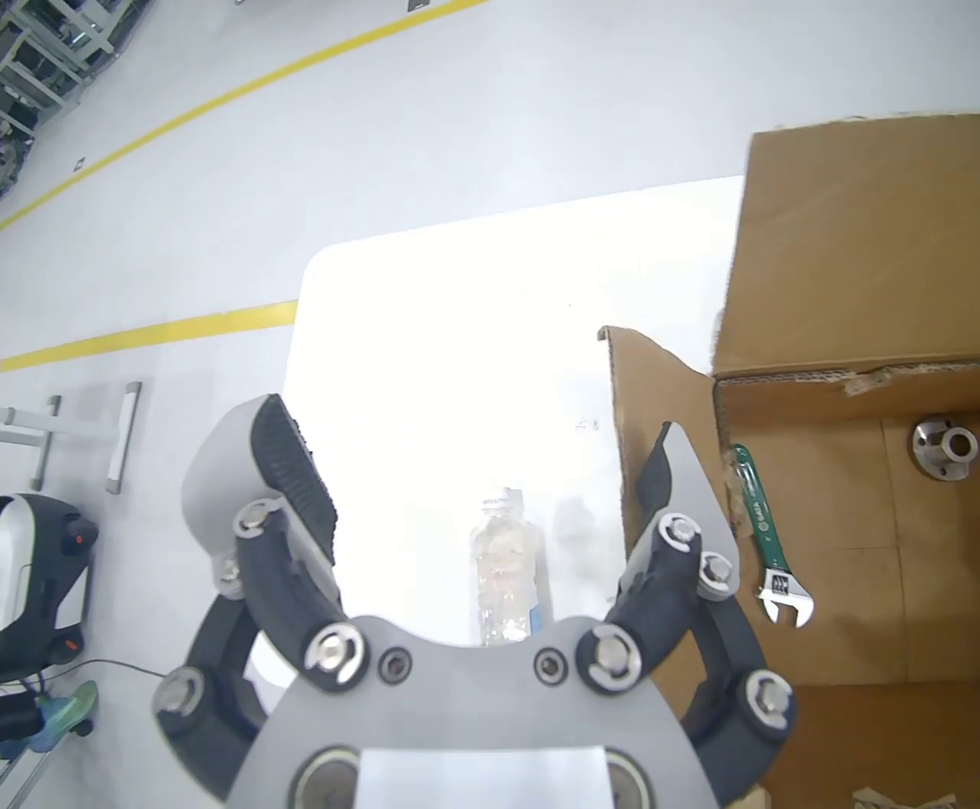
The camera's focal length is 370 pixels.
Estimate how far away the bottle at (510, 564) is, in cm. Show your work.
Real size ≈ 7.4 cm
Endpoints: (474, 569), (546, 561)
Size in pixels = √((546 − 474)² + (569 − 561)²) = 72 px
Depth = focal length × real size / size in pixels = 370 × 7.4 / 72 = 38.0 cm
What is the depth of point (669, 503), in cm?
9.2
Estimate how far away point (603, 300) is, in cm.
40.8
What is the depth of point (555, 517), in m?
0.37
